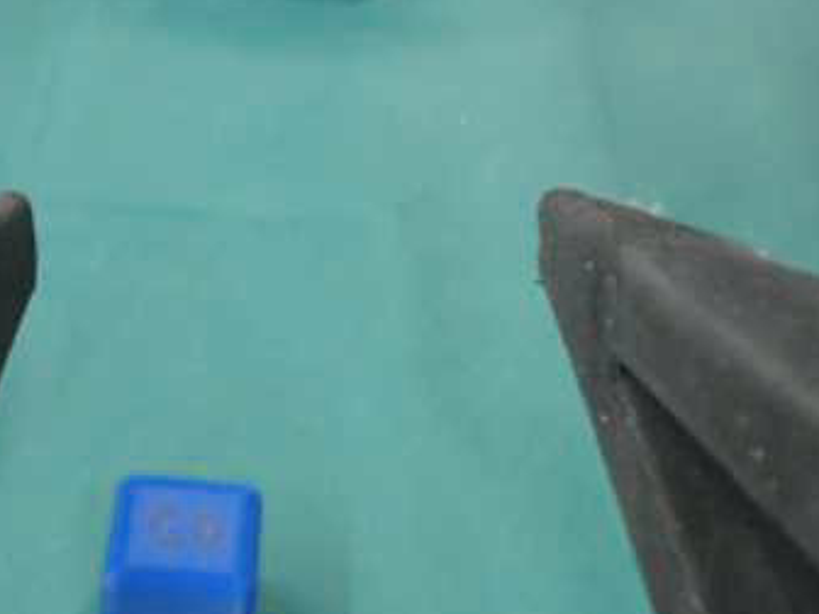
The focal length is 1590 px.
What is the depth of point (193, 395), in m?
0.480
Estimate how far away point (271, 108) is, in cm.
60.5
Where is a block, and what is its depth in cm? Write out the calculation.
Position in the image: (181, 571)
Opposite edges: (104, 574), (257, 584)
Size in the image = sqrt((257 - 104)^2 + (584 - 574)^2) = 153 px
Real size: about 3.7 cm
Depth = focal length * real size / size in the image = 1590 * 3.7 / 153 = 38.5 cm
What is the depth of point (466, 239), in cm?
56.2
